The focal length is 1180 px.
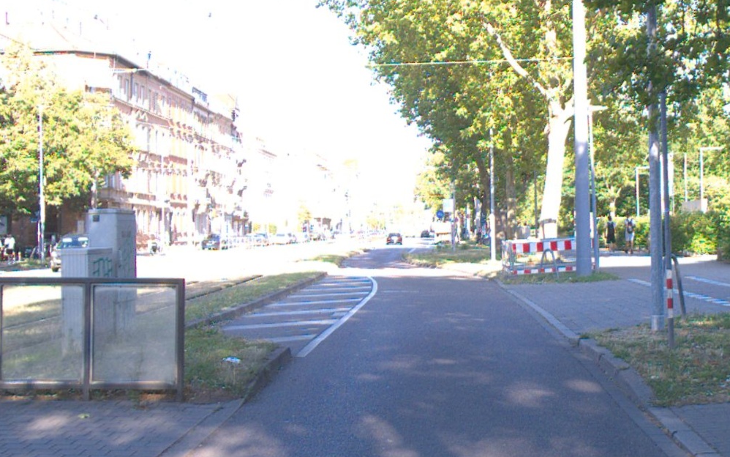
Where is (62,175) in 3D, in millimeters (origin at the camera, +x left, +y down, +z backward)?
(17943, -3050, -72412)

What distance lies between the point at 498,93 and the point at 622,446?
3570 cm

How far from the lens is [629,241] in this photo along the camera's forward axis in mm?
54663

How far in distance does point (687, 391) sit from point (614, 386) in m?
1.11

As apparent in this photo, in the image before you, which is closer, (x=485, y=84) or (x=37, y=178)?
(x=485, y=84)

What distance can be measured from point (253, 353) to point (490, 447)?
14.3ft

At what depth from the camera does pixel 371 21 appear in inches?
1493

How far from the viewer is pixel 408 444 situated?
795cm

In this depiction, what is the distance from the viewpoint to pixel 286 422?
28.9 ft

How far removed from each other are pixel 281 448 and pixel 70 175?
6717 centimetres

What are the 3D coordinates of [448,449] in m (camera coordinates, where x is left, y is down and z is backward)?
(-0.55, 1.37, -7.72)

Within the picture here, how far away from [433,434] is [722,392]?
2.74 m

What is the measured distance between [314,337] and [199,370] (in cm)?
510

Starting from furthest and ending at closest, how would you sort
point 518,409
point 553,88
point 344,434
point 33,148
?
point 33,148 > point 553,88 > point 518,409 > point 344,434

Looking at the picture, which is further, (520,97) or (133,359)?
(520,97)

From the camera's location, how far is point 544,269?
33970 mm

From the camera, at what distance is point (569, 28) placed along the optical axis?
125ft

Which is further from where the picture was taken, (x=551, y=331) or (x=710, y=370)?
(x=551, y=331)

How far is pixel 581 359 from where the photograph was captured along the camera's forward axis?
1243cm

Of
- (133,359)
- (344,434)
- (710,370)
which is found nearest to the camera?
(344,434)

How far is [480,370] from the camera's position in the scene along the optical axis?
1141cm

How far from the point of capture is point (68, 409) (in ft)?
30.5

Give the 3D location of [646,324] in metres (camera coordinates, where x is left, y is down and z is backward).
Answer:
(-3.91, 1.26, -16.16)
